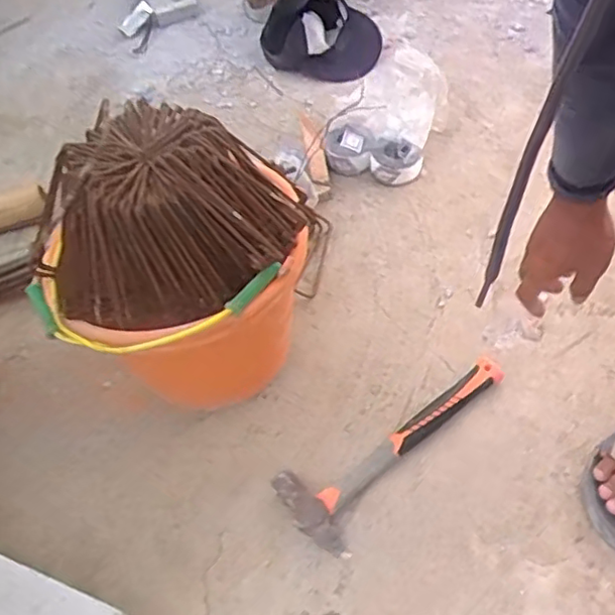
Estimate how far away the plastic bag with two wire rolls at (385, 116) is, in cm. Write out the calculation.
Edge pixels: (404, 44), (356, 175)
Actual size ≈ 24.3 cm
Size in the image = sqrt((404 - 356)^2 + (175 - 44)^2) = 140 px
Focal length ≈ 640 px
Depth = focal length * actual size / size in the image = 640 * 24.3 / 140 = 111.1 cm
